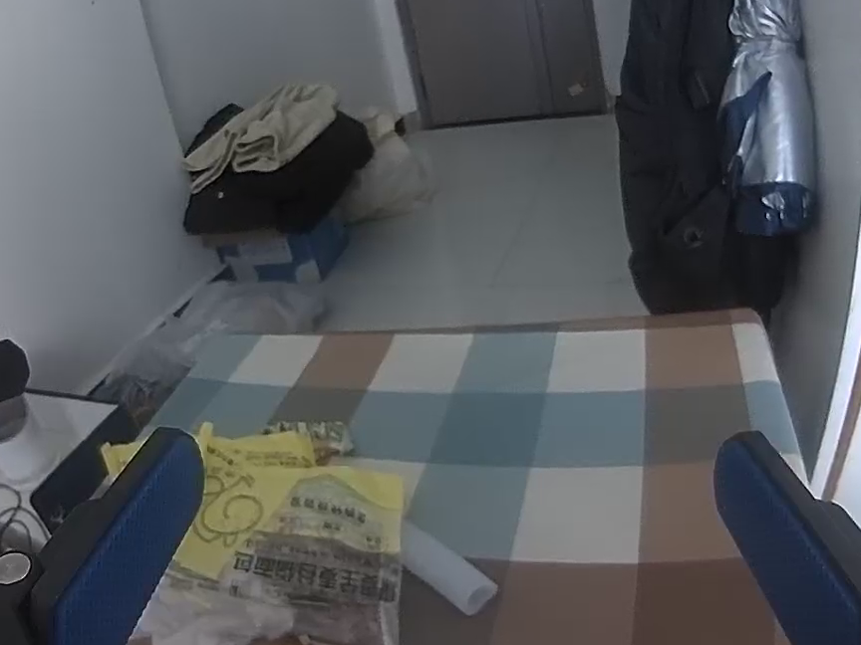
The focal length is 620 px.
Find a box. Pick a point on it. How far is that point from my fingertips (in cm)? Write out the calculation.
Where the fingertips would meet: at (466, 425), depth ≈ 12.9 cm
Box: at (288, 259), depth ≈ 154.2 cm
Forward = object depth - fingertip depth = 154.2 - 12.9 = 141.3 cm
Right of the fingertips ≈ -44.4 cm
Down from the fingertips ≈ -2.9 cm
Total distance = √(forward² + right² + down²) = √(141.3² + (-44.4)² + (-2.9)²) = 148.1 cm
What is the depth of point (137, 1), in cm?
125.6
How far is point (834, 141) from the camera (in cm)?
38.1
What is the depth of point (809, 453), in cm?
45.1
